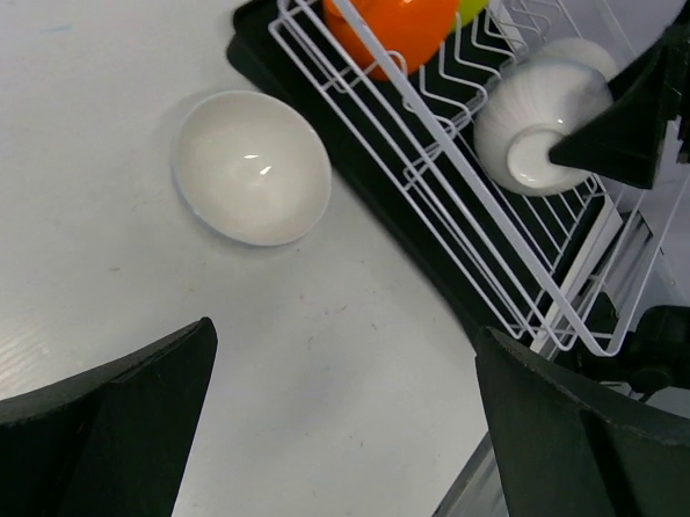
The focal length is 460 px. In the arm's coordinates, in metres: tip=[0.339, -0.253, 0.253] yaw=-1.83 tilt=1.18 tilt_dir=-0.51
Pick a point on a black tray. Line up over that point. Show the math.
Black tray: pixel (256, 57)
Going straight down, the gripper lands at: (196, 361)
Gap right in the image ≈ 0.013 m
Gap up in the image ≈ 0.237 m
Image right, in the arm's axes = (cos(yaw), sin(yaw)) = (cos(-1.83), sin(-1.83)) = (-0.256, -0.967)
Image up, in the arm's axes = (-sin(yaw), cos(yaw)) = (0.967, -0.256)
Move = gap right * image right + gap up * image up = 0.013 * (-0.256, -0.967) + 0.237 * (0.967, -0.256) = (0.226, -0.073) m
Goal = tip + move = (0.339, -0.253) + (0.226, -0.073) = (0.565, -0.326) m
Distance to move = sqrt(0.226^2 + (-0.073)^2) = 0.237 m
Lined up to begin with (within 0.02 m)? 0.237 >= 0.02, so no
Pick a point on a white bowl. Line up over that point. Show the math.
White bowl: pixel (252, 167)
Going straight down, the gripper lands at: (196, 361)
Gap right in the image ≈ 0.027 m
Gap up in the image ≈ 0.160 m
Image right, in the arm's axes = (cos(yaw), sin(yaw)) = (cos(-1.83), sin(-1.83)) = (-0.256, -0.967)
Image up, in the arm's axes = (-sin(yaw), cos(yaw)) = (0.967, -0.256)
Move = gap right * image right + gap up * image up = 0.027 * (-0.256, -0.967) + 0.160 * (0.967, -0.256) = (0.148, -0.067) m
Goal = tip + move = (0.339, -0.253) + (0.148, -0.067) = (0.487, -0.320) m
Distance to move = sqrt(0.148^2 + (-0.067)^2) = 0.162 m
Lined up to begin with (within 0.02 m)? 0.162 >= 0.02, so no
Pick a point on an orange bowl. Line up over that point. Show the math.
Orange bowl: pixel (412, 28)
Going straight down, the gripper lands at: (196, 361)
Gap right in the image ≈ 0.098 m
Gap up in the image ≈ 0.233 m
Image right, in the arm's axes = (cos(yaw), sin(yaw)) = (cos(-1.83), sin(-1.83)) = (-0.256, -0.967)
Image up, in the arm's axes = (-sin(yaw), cos(yaw)) = (0.967, -0.256)
Move = gap right * image right + gap up * image up = 0.098 * (-0.256, -0.967) + 0.233 * (0.967, -0.256) = (0.200, -0.154) m
Goal = tip + move = (0.339, -0.253) + (0.200, -0.154) = (0.539, -0.407) m
Distance to move = sqrt(0.200^2 + (-0.154)^2) = 0.252 m
Lined up to begin with (within 0.02 m)? 0.252 >= 0.02, so no
